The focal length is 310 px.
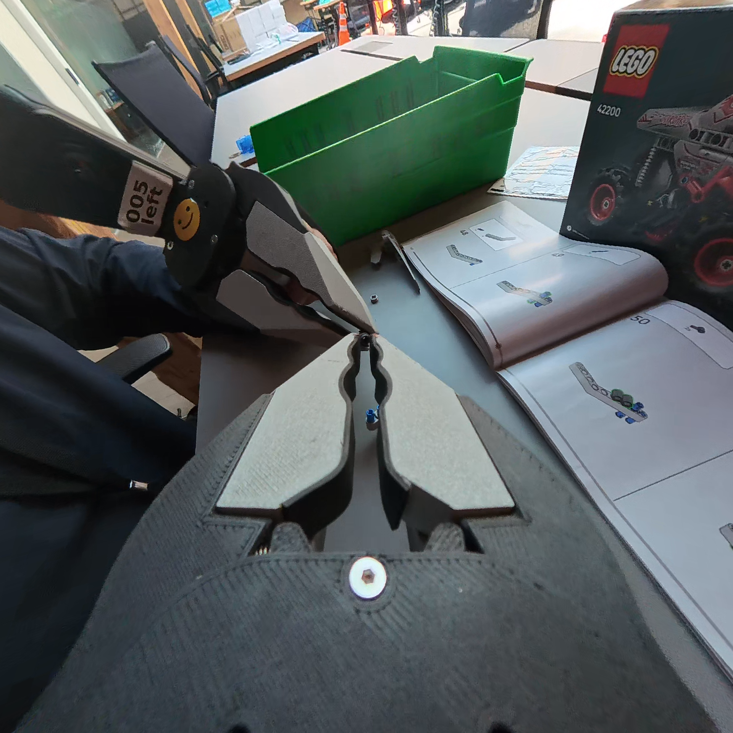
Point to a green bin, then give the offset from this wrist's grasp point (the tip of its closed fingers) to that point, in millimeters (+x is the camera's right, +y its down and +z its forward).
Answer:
(396, 139), offset (30, -207, 146)

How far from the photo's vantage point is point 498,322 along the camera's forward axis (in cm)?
21.1

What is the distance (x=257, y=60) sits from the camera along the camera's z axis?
2215 millimetres

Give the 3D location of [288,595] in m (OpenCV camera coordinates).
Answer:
(-0.012, 0.035, 0.048)

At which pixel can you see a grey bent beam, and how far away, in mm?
[405, 260], 300 mm

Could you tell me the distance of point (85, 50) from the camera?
13.350ft

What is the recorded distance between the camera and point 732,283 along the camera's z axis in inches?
7.01

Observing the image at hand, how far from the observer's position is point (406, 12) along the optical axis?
3.603 metres

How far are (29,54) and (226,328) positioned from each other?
16.798 feet

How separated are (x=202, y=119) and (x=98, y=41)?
5.749m

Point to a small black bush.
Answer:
(373, 299)

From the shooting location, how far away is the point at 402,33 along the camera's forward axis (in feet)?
11.516

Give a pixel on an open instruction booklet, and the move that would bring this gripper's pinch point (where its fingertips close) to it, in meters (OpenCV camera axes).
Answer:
(555, 301), offset (0.129, -0.030, 0.056)

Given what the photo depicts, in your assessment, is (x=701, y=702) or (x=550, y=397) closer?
(x=701, y=702)

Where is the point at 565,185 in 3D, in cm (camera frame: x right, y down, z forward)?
(21.1, -19.1, 32.5)

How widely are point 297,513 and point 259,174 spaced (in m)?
0.179

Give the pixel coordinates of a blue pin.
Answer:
(370, 416)

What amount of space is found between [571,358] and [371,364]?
0.490 feet

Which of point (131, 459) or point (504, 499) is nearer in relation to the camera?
point (504, 499)

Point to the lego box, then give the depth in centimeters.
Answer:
(654,159), 18.6 centimeters

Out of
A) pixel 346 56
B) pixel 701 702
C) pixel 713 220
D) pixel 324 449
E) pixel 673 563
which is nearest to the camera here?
pixel 324 449

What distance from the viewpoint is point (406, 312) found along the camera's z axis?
0.913 ft

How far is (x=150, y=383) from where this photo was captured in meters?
1.463
